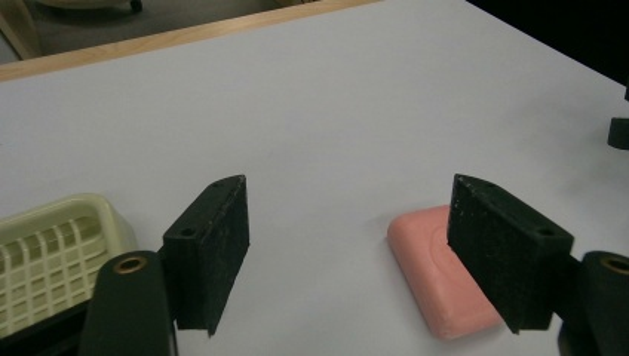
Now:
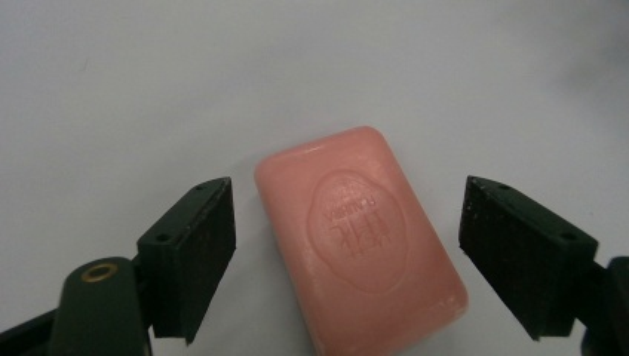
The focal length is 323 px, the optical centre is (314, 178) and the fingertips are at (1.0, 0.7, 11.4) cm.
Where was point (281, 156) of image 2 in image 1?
[411, 213]
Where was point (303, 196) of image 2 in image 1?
[426, 236]
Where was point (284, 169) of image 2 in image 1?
[415, 220]
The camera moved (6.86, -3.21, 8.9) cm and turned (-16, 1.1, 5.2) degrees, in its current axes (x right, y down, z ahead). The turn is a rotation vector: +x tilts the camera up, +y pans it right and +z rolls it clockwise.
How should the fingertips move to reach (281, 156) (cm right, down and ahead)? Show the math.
Same point in image 1: (411, 213)
Lens distortion: small
Without the rotation = (411, 213) rotated by (16, -1.1, -5.2) degrees = (404, 113)
Shift in x = 404 - 281 = 123 px
Pixels from centre = 404 - 314 = 90 px
Depth = (focal length * move right - pixels from centre * move ahead) / shift = (323 * 6.86 - 90 * 8.9) / 123 = (2215.78 - 801) / 123 = 1414.78 / 123 = 11.5 cm
Right of the camera = (x - centre x) * depth / focal length = (281 - 314) * 11.5 / 323 = -1.2 cm
Down from the camera = (y - centre y) * depth / focal length = (156 - 178) * 11.5 / 323 = -0.8 cm
From the fingertips = (right, down, depth) - fingertips = (-1.2, -0.8, 11.5) - (1.0, 0.7, 11.4) = (-2.2, -1.5, 0.1) cm
Between the fingers? maybe
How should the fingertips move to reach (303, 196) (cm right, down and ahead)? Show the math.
Same point in image 1: (426, 236)
Lens distortion: small
Without the rotation = (426, 236) rotated by (16, -1.1, -5.2) degrees = (419, 135)
Shift in x = 419 - 303 = 116 px
Pixels from centre = 419 - 314 = 105 px
Depth = (focal length * move right - pixels from centre * move ahead) / shift = (323 * 6.86 - 105 * 8.9) / 116 = (2215.78 - 934.5) / 116 = 1281.28 / 116 = 11.0 cm
Right of the camera = (x - centre x) * depth / focal length = (303 - 314) * 11.0 / 323 = -0.4 cm
Down from the camera = (y - centre y) * depth / focal length = (196 - 178) * 11.0 / 323 = 0.6 cm
From the fingertips = (right, down, depth) - fingertips = (-0.4, 0.6, 11.0) - (1.0, 0.7, 11.4) = (-1.4, -0.1, -0.4) cm
Between the fingers? yes
